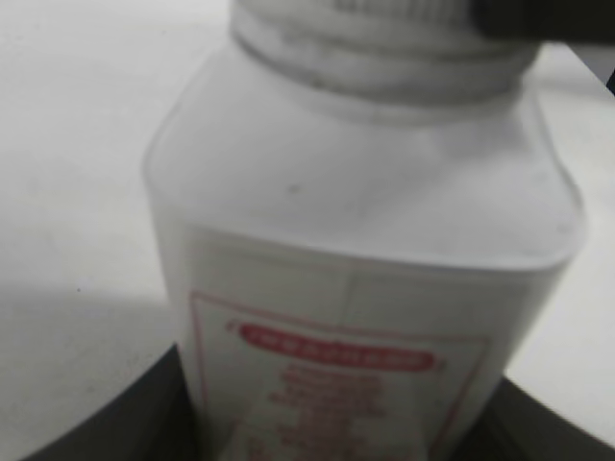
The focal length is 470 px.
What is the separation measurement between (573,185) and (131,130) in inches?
8.08

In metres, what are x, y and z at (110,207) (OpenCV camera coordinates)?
(-0.073, -0.003, 0.176)

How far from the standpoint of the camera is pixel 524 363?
151 millimetres

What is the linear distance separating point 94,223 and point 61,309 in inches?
1.46

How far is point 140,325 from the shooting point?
0.14 m

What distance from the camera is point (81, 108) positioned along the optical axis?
22.0cm

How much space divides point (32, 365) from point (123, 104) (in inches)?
5.40

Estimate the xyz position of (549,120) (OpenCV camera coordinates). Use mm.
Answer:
(139, -54, 275)

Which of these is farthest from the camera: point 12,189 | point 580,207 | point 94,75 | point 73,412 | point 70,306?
point 94,75

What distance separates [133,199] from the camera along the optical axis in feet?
0.59

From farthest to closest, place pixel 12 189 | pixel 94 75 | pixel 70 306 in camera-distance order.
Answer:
1. pixel 94 75
2. pixel 12 189
3. pixel 70 306

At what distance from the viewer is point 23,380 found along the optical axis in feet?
0.41

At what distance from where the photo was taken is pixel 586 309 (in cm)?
17.2

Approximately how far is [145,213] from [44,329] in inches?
2.13

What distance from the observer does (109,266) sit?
0.16 m

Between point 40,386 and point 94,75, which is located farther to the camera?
point 94,75

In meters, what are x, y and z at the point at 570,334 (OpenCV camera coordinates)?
(0.089, 0.041, 0.162)

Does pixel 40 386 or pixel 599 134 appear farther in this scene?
pixel 599 134

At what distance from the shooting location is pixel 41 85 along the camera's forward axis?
229 mm

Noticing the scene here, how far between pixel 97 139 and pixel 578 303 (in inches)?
7.94

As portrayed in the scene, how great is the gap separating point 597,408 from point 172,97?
0.22 metres

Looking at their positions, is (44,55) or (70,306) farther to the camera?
(44,55)

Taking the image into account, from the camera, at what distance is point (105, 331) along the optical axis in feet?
0.45
